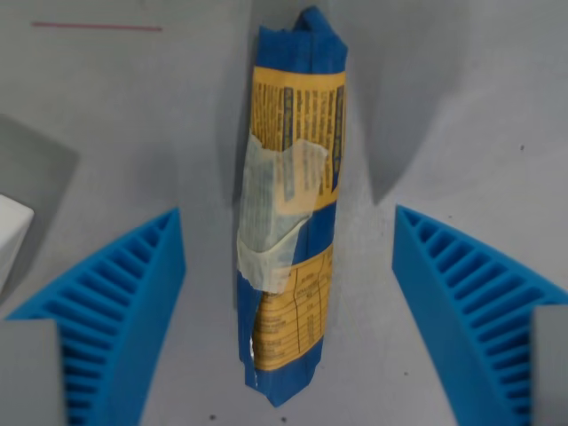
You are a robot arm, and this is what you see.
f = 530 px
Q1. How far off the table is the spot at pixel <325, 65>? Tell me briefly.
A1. The spot at pixel <325, 65> is 3.5 centimeters above the table.

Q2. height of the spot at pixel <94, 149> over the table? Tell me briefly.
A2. The spot at pixel <94, 149> is 0.0 centimeters above the table.

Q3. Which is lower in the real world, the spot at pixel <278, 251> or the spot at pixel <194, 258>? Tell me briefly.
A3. The one that's lower is the spot at pixel <194, 258>.

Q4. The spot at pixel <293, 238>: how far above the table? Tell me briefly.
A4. Measured up from the table, the spot at pixel <293, 238> is at 3.3 centimeters.

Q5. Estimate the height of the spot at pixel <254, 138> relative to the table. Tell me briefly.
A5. Relative to the table, the height of the spot at pixel <254, 138> is 2.0 centimeters.

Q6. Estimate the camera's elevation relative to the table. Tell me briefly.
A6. The lens's height over the table is 19.9 centimeters.

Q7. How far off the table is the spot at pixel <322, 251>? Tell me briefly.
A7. The spot at pixel <322, 251> is 2.4 centimeters above the table.

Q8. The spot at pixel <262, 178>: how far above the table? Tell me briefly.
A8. Measured up from the table, the spot at pixel <262, 178> is at 2.8 centimeters.

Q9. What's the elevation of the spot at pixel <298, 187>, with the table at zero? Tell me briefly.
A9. Relative to the table, the height of the spot at pixel <298, 187> is 3.3 centimeters.

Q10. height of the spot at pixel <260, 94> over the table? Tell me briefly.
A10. Measured up from the table, the spot at pixel <260, 94> is at 2.1 centimeters.

